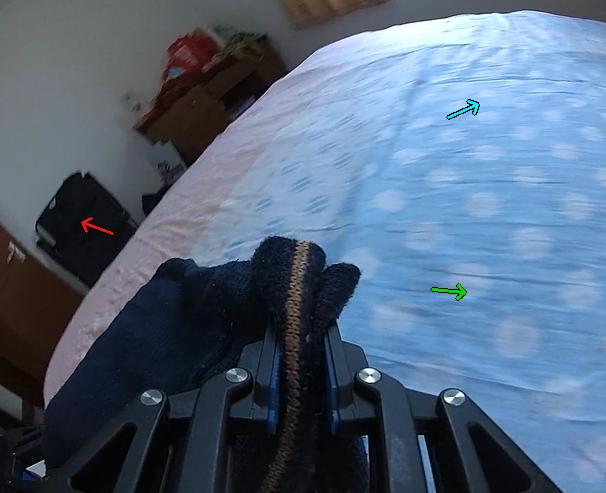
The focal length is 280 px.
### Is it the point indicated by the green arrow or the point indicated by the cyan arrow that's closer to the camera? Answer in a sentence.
The closer one is the point indicated by the green arrow.

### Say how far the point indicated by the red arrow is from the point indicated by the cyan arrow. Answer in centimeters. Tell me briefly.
approx 190.1 cm

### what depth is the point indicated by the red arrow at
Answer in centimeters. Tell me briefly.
132.8 cm or so.

